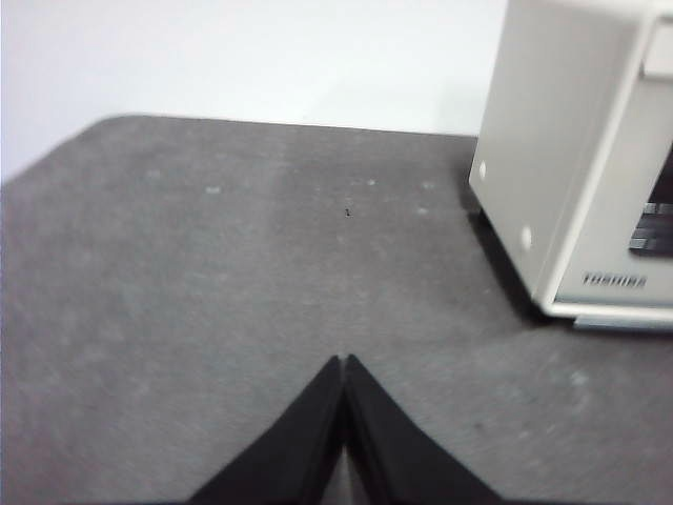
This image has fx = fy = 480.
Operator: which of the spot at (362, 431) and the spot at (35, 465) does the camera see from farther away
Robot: The spot at (35, 465).
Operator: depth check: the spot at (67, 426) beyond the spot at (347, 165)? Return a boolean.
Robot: False
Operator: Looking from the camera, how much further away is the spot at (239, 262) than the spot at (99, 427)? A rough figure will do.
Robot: 0.14 meters.
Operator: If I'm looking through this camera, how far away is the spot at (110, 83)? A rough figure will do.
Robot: 0.68 meters.
